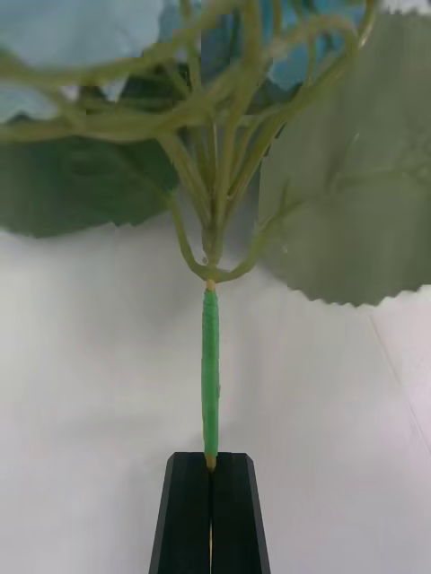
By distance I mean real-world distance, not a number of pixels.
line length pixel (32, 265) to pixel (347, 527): 16 centimetres
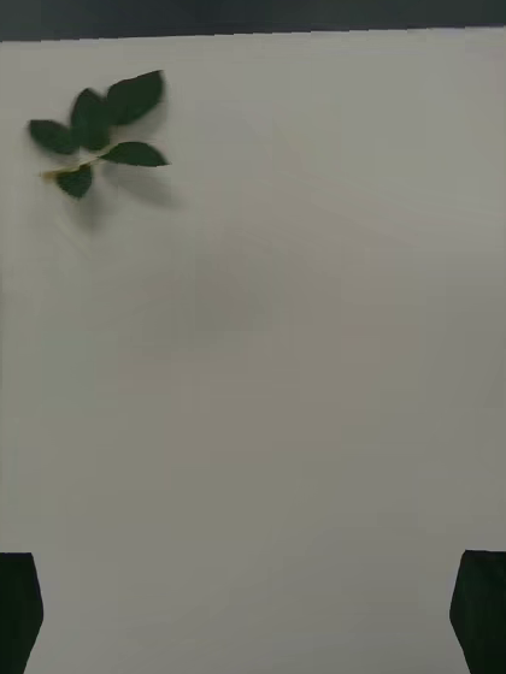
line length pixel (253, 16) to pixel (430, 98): 108 centimetres
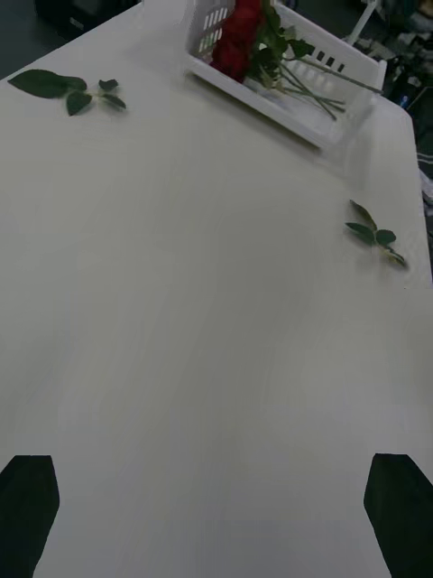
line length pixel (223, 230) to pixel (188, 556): 35 centimetres
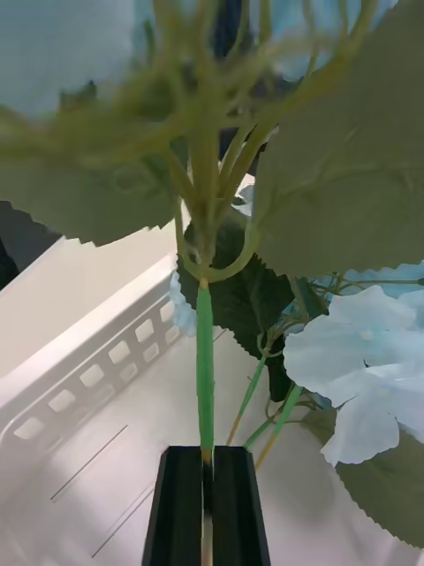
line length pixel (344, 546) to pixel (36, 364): 26 centimetres
